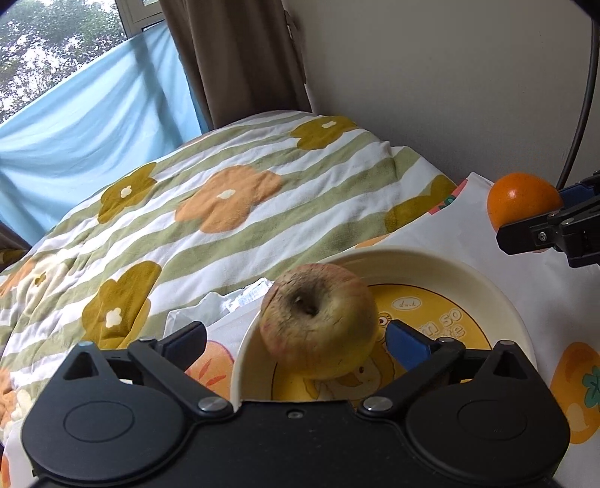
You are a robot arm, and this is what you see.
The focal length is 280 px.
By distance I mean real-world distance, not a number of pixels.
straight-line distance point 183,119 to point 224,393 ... 1393 mm
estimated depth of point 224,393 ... 191 mm
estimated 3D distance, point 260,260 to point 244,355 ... 372 mm
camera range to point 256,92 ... 1148 mm
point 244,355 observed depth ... 174 mm
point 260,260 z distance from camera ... 539 mm
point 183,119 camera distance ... 1204 mm
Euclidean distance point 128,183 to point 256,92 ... 720 mm
